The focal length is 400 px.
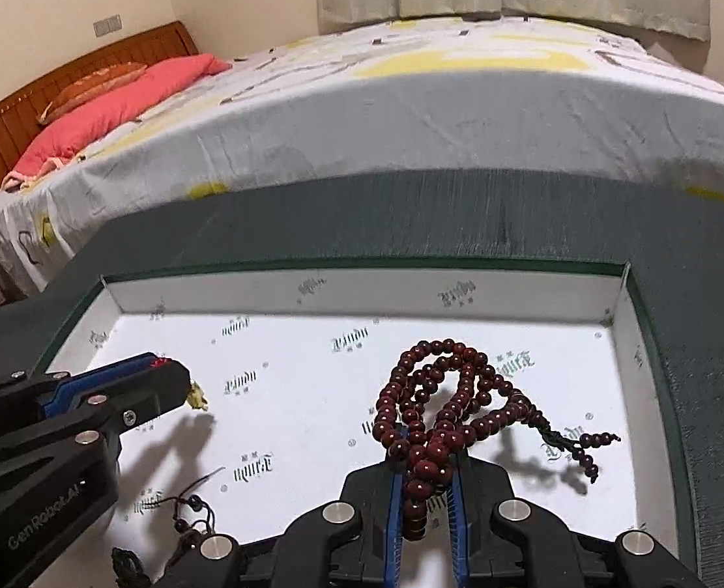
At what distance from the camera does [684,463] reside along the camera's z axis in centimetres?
7.9

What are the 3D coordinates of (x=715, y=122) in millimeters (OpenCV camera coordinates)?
(312, -176, 234)

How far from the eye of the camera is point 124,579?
10.8 centimetres

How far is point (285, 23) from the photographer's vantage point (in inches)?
62.69

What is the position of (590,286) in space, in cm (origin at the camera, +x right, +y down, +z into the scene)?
(9.7, -0.5, 15.1)

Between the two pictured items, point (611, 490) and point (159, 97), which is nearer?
point (611, 490)

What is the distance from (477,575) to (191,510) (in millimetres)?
133

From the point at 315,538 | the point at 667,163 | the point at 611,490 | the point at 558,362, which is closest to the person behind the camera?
the point at 315,538

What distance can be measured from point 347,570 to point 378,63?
53.1 centimetres

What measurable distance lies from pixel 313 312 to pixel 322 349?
2.6 centimetres

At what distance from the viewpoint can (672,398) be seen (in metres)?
0.095

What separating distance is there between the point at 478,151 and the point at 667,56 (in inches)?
63.72

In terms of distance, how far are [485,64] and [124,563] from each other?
0.459m

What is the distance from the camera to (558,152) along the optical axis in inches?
12.46

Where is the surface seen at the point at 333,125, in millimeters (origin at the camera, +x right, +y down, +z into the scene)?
(-34, -174, 388)

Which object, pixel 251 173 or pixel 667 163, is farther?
pixel 251 173

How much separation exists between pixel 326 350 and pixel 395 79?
289 mm

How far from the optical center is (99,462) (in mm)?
77

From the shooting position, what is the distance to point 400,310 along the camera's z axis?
19.1 cm

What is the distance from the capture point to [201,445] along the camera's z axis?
164mm

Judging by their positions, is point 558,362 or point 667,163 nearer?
point 558,362

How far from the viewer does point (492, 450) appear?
132 millimetres

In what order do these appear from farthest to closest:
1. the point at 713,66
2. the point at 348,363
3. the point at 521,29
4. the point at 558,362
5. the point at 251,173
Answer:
the point at 713,66
the point at 521,29
the point at 251,173
the point at 348,363
the point at 558,362
